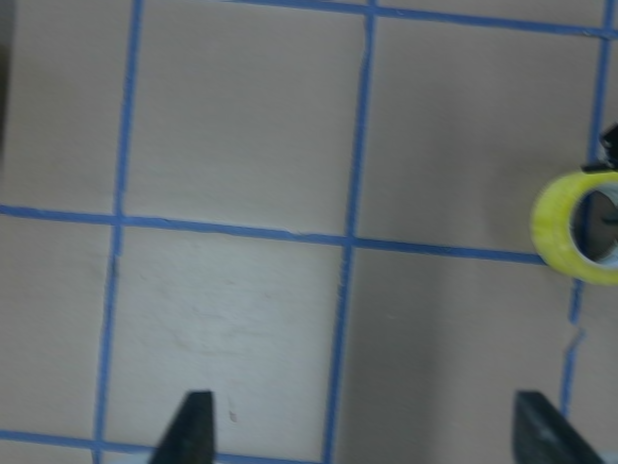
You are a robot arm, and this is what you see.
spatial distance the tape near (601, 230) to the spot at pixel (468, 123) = 18 cm
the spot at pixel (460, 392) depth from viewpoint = 51 cm
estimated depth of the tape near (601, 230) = 51 cm
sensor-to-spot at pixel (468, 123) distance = 51 cm
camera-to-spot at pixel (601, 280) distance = 46 cm
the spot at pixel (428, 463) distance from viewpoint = 52 cm
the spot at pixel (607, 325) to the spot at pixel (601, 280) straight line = 8 cm
